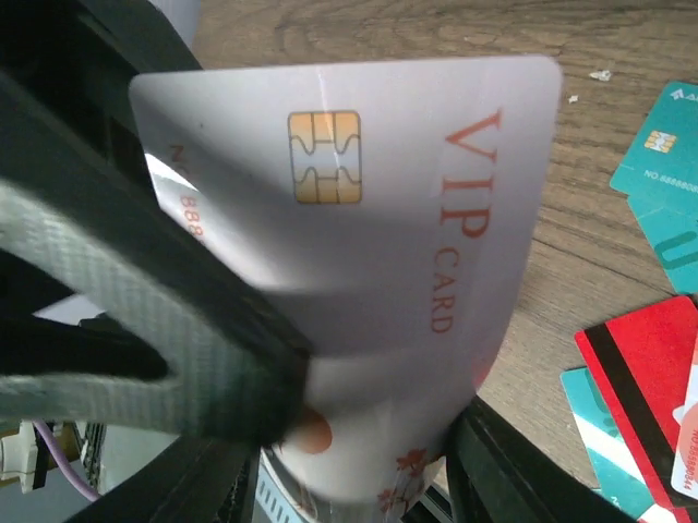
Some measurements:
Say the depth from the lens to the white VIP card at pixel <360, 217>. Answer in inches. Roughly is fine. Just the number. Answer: 2
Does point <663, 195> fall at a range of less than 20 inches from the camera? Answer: yep
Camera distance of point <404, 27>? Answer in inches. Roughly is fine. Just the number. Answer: 13
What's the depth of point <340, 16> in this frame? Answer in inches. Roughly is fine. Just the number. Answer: 15
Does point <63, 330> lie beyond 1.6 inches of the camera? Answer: yep
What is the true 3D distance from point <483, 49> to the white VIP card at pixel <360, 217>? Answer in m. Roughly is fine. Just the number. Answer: 0.27
